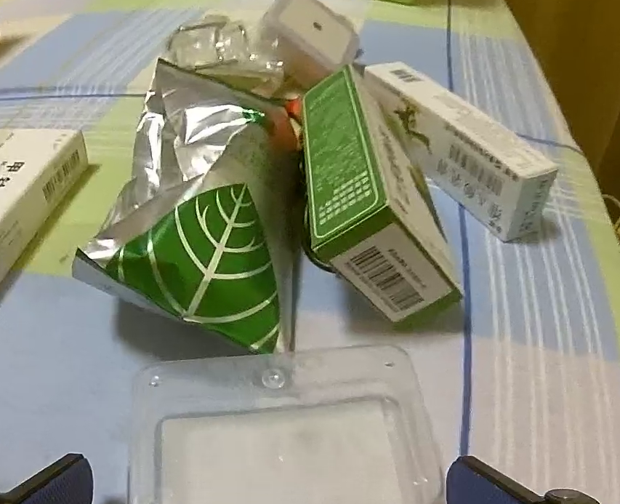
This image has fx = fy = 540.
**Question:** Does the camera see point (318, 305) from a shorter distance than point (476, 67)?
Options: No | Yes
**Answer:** Yes

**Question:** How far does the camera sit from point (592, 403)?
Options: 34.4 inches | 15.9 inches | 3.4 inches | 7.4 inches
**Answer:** 7.4 inches

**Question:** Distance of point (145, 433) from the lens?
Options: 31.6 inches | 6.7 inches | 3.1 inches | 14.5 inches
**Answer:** 6.7 inches

